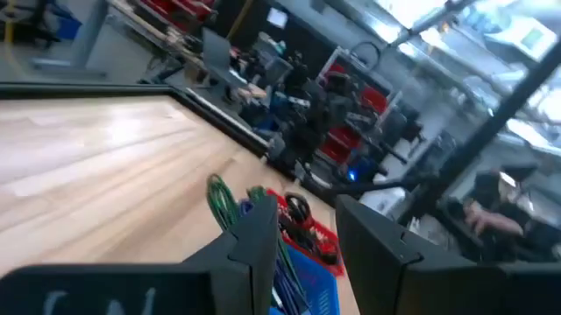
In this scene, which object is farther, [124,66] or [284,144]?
[124,66]

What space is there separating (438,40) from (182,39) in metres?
3.634

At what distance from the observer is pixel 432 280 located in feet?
0.163

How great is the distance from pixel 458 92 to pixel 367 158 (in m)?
1.634

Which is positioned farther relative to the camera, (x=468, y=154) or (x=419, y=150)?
(x=419, y=150)

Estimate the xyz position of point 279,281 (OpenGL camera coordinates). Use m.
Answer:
(-0.004, -0.130, -0.305)

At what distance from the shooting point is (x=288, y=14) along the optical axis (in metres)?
4.144

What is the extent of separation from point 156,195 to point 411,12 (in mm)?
4737

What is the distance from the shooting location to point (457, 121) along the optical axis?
13.710 feet

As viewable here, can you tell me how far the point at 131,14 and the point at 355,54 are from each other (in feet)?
10.396

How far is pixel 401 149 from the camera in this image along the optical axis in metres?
4.116

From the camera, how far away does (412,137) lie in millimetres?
4097

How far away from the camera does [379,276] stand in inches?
2.76

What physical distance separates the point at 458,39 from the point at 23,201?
4896 millimetres

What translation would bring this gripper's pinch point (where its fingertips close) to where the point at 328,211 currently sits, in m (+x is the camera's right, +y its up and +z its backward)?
(0.104, -0.110, -0.608)

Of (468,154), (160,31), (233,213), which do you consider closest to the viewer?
(233,213)

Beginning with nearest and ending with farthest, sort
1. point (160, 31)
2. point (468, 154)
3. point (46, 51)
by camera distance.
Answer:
point (468, 154)
point (160, 31)
point (46, 51)

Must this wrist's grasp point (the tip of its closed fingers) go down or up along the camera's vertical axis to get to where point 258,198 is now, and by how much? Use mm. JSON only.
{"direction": "down", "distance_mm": 23}

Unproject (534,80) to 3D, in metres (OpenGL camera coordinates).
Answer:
(0.552, 0.175, -0.617)

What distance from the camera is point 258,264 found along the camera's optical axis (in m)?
0.065

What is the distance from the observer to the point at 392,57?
4.233 metres

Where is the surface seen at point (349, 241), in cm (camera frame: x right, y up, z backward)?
(2.1, -2.6, -9.0)

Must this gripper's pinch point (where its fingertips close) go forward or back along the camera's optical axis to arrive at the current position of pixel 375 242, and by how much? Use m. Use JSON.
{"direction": "back", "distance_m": 0.038}

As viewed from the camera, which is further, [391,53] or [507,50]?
[391,53]

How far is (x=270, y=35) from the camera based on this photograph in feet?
13.786

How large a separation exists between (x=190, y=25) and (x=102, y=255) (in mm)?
2462

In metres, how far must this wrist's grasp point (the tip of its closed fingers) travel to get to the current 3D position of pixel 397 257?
0.050
